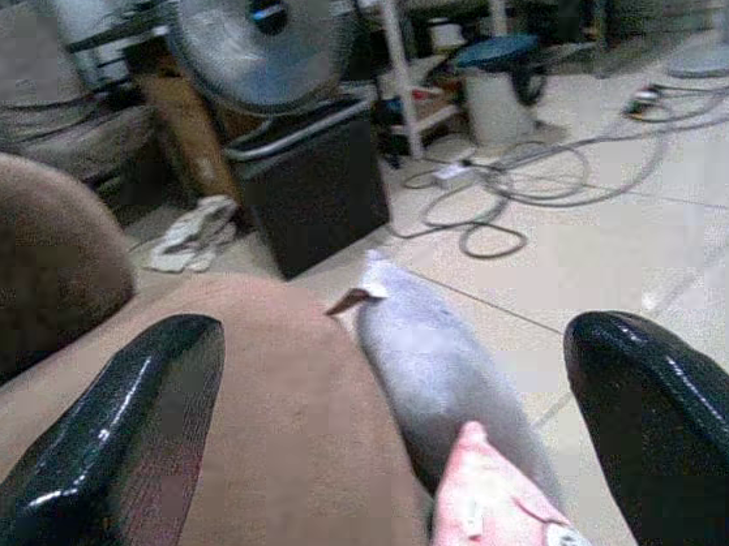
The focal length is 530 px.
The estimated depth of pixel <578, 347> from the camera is 0.10 meters.
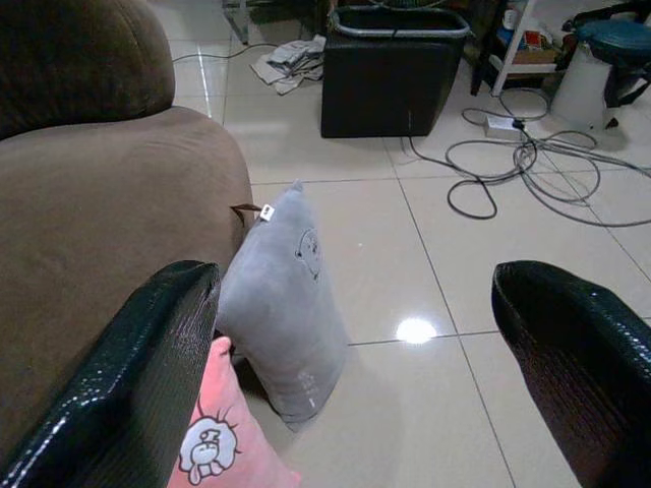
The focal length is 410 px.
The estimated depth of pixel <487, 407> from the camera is 0.81 meters.
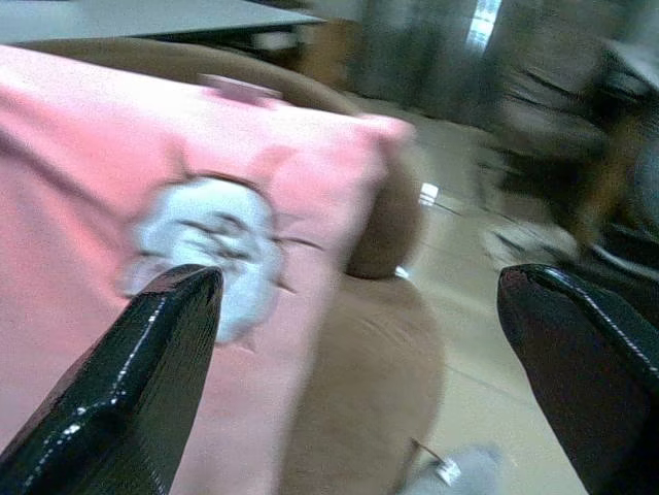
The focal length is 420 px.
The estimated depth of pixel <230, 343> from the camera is 0.26 meters.
